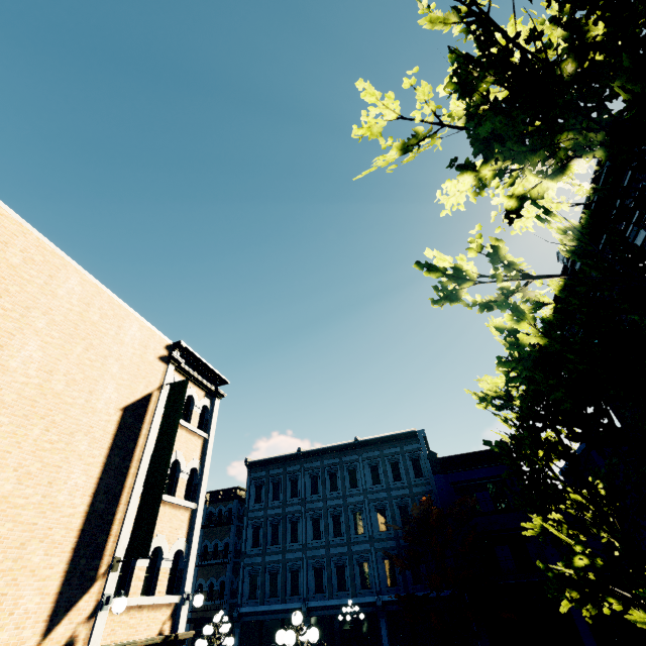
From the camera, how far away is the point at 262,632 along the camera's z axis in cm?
2141

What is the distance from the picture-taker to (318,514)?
24500 millimetres

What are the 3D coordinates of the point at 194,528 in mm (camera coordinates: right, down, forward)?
(-4395, 7015, 11031)

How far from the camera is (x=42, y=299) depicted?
8.27 meters

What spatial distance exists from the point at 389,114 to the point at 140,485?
36.4 feet

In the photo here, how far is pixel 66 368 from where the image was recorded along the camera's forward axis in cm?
837

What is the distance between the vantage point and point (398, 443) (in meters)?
25.6

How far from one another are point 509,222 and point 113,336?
10.8m

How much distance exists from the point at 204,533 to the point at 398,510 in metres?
16.7

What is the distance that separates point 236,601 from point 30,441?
84.7 ft

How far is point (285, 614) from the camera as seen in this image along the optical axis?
2141 centimetres

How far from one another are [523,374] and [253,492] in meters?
28.6

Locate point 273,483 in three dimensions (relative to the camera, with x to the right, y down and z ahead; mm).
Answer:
(-4203, 13543, 27172)

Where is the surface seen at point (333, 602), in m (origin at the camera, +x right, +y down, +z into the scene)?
(0.69, 18.06, 20.91)

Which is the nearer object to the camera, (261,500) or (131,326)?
(131,326)

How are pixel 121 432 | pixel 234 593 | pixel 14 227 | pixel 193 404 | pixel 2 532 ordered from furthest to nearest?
pixel 234 593 > pixel 193 404 > pixel 121 432 > pixel 14 227 > pixel 2 532

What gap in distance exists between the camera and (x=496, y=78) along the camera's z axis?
3.54m

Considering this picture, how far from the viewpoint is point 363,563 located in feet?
71.7

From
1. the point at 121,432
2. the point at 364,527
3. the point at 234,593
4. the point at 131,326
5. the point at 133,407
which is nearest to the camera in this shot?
the point at 121,432

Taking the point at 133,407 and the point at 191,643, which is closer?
the point at 133,407

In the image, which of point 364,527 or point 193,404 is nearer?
point 193,404

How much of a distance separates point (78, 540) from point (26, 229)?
7799 millimetres

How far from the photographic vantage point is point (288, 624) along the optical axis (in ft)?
69.6
